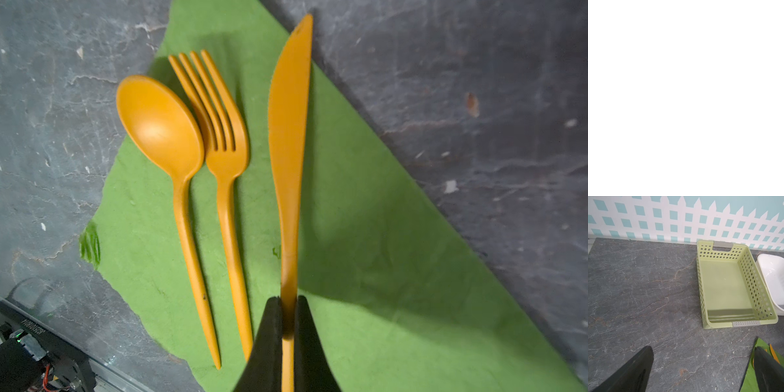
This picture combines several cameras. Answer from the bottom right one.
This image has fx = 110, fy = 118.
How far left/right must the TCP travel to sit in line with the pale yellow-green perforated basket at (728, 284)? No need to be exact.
About 11 cm to the right.
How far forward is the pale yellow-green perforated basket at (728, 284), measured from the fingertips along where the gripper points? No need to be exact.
Something like 33 cm.
